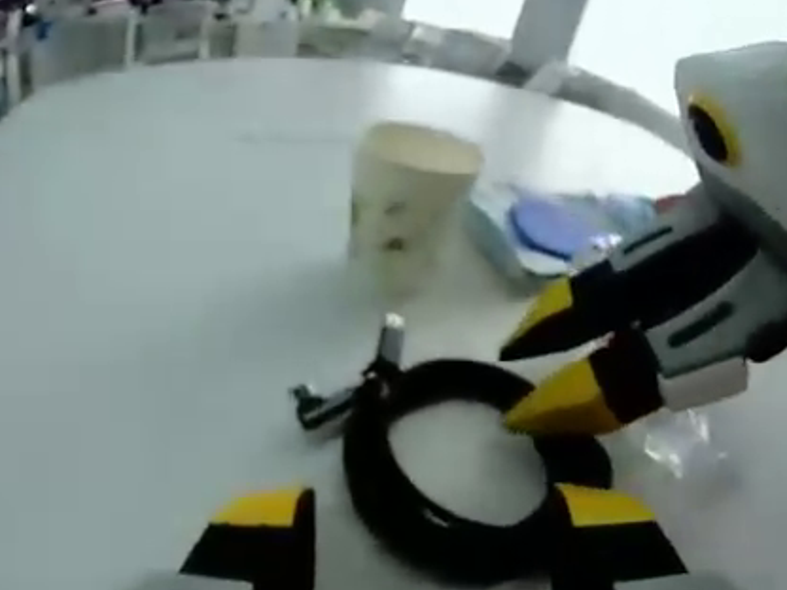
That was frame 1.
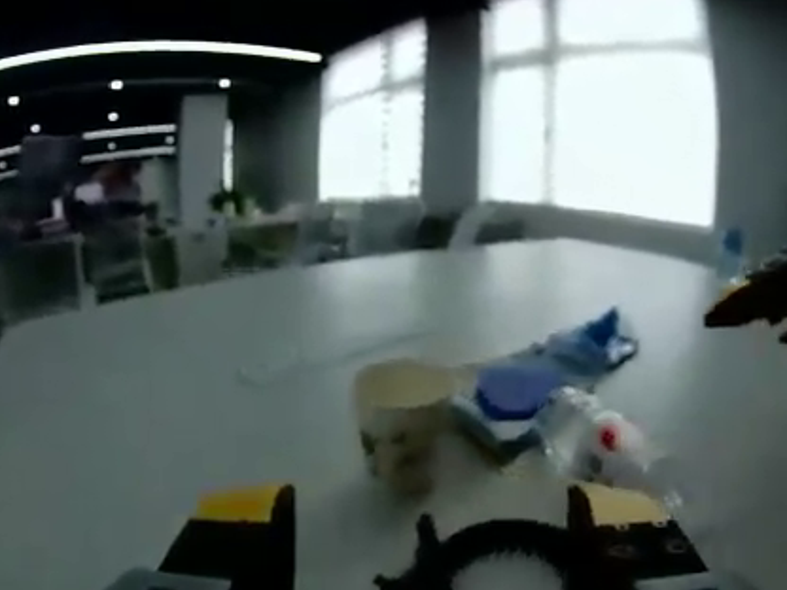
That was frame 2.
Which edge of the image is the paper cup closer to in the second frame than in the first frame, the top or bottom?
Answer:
bottom
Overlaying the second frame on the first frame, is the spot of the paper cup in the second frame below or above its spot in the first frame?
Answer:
below
